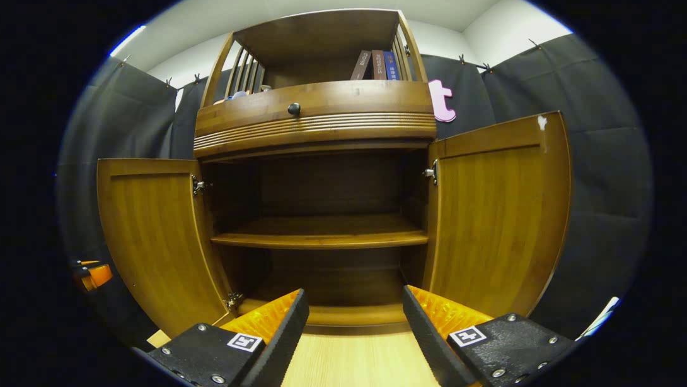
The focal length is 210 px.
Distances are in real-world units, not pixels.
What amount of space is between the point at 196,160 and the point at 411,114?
47.7cm

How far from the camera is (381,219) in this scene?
0.590 m

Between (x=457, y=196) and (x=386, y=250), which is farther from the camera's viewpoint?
(x=386, y=250)

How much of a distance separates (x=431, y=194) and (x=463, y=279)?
20.6cm

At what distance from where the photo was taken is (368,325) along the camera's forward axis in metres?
0.454

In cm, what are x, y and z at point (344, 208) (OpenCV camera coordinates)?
(0.3, 6.0, 70.6)

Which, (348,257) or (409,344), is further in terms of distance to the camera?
(348,257)

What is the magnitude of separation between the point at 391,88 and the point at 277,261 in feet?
2.668

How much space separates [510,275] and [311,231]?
43.2 centimetres

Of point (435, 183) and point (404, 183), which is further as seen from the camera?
point (404, 183)

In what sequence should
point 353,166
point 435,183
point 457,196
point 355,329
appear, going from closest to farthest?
point 457,196 → point 435,183 → point 355,329 → point 353,166

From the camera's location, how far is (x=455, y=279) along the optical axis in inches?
11.21

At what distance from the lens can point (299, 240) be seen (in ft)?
1.373

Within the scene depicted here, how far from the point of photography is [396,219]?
1.878ft

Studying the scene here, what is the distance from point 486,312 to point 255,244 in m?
0.456

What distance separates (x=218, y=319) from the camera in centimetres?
35.7

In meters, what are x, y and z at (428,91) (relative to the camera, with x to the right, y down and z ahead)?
(0.176, -0.244, 0.347)

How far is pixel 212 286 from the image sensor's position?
14.84 inches

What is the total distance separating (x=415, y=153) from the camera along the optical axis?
0.483 m

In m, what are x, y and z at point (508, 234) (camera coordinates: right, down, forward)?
(0.190, 0.053, 0.170)

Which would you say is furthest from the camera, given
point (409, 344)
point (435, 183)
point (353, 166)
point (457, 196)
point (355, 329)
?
point (353, 166)

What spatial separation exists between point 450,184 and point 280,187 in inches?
22.81

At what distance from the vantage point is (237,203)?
0.550 metres
